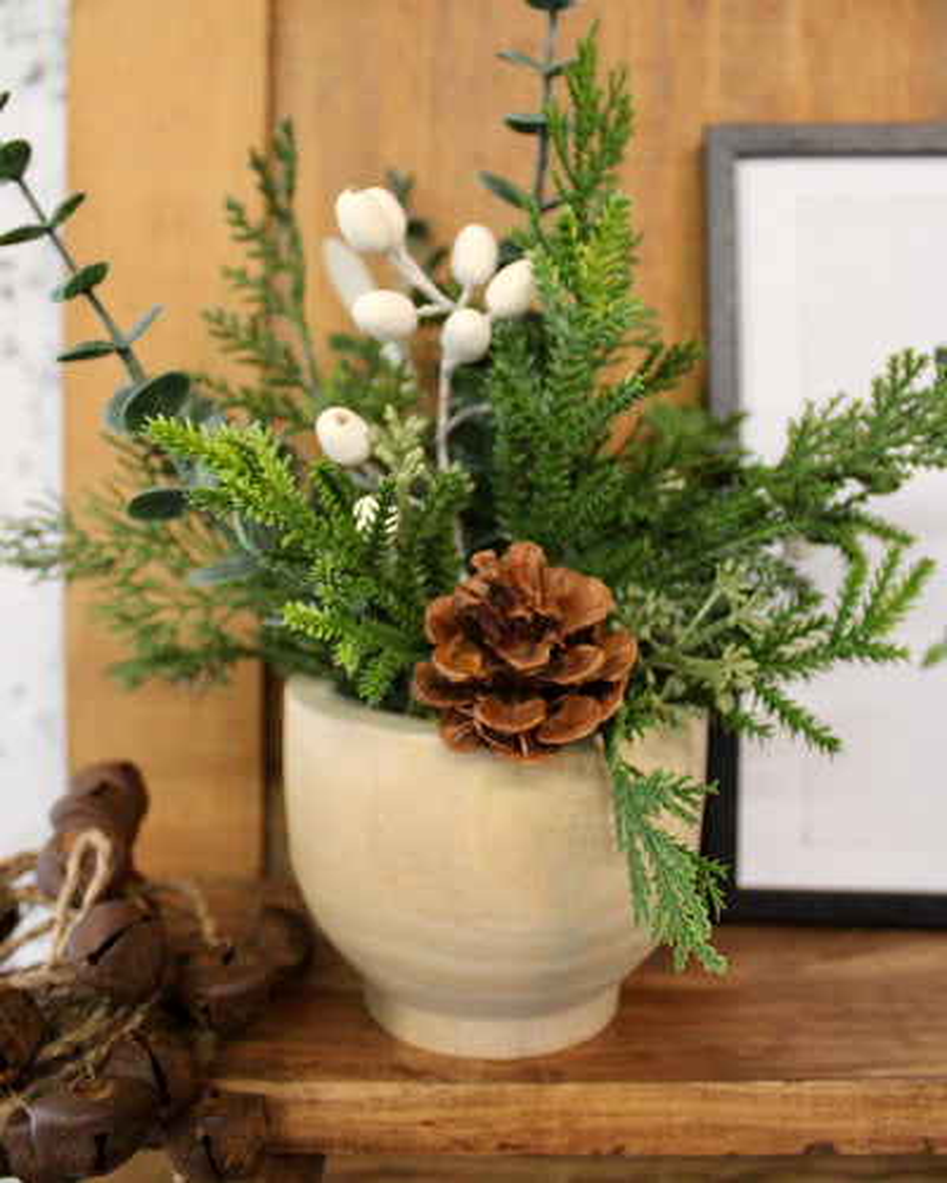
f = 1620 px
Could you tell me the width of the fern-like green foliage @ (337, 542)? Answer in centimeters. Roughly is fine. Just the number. 7
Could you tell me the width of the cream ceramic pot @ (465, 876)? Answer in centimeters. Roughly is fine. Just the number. 12
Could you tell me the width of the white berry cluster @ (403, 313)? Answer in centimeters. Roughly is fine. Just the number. 6
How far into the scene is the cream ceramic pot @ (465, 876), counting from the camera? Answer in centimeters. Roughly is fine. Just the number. 46
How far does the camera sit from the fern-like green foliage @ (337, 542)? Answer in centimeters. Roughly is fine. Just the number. 45
